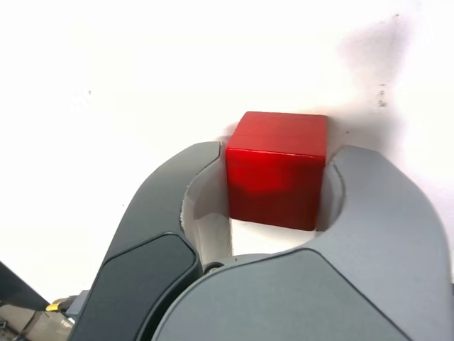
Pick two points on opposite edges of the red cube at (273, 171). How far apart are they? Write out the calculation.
Real size ≈ 5.4 cm
Edge pixels: (266, 224), (281, 113)
Size in pixels = √((281 - 266)² + (224 - 113)²) = 112 px
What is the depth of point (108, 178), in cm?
20.6
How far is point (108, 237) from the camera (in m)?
0.253
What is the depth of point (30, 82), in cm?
17.3
